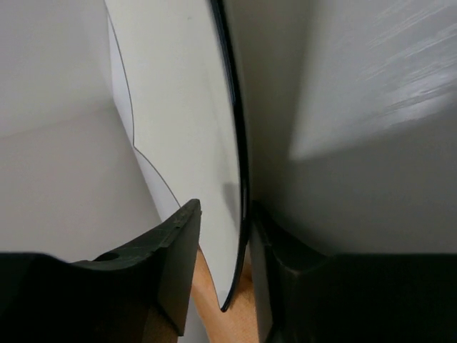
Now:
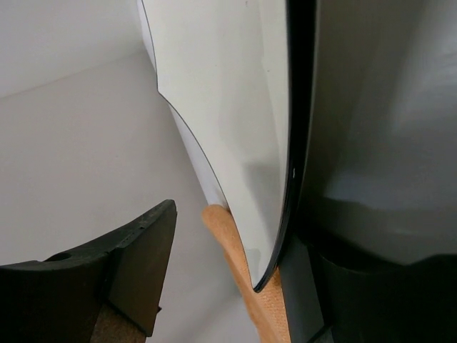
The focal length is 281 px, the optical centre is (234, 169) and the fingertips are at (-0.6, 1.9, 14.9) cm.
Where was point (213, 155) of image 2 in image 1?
[180, 190]
